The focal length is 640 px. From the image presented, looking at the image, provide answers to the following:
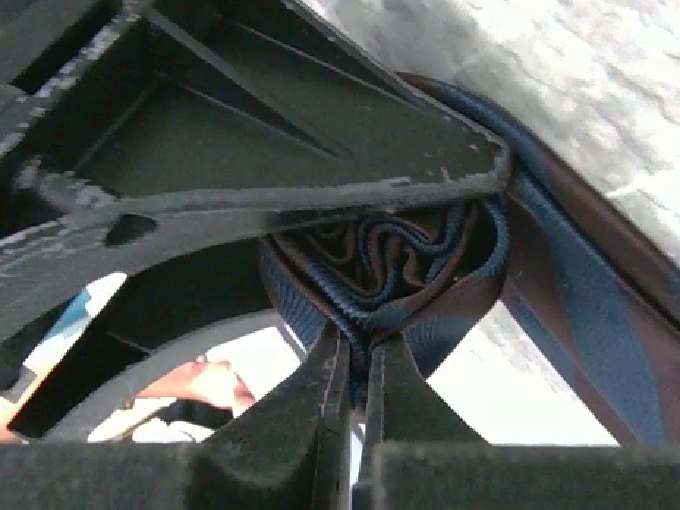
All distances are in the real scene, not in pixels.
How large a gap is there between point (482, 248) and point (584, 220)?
0.075ft

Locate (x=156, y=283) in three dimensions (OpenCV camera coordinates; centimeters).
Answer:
(-4.7, 0.7, 17.0)

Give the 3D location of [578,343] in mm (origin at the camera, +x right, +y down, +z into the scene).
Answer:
(60, 22, 155)

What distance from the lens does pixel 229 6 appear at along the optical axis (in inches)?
5.61

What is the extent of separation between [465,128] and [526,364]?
0.301 feet

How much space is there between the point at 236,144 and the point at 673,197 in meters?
0.09

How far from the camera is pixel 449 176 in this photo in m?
0.13

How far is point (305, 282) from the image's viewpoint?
13.9cm

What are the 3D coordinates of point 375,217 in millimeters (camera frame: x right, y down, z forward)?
(8, -8, 138)

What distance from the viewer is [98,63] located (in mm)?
120

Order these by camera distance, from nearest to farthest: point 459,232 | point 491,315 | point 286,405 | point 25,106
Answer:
point 286,405, point 25,106, point 459,232, point 491,315

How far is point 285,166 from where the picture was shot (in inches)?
4.99

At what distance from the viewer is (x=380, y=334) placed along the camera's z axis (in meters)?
0.13

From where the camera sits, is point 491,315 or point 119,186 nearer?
point 119,186

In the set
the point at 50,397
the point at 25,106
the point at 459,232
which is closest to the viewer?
the point at 25,106

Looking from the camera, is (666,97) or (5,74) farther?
(5,74)

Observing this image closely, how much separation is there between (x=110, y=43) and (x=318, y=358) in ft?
0.23

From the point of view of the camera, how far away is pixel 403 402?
0.301 feet

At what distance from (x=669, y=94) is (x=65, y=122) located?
0.350 ft

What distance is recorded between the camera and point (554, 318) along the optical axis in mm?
157

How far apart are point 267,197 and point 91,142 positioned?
0.04 metres

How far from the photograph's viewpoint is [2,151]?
0.359ft

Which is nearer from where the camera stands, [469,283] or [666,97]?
[666,97]
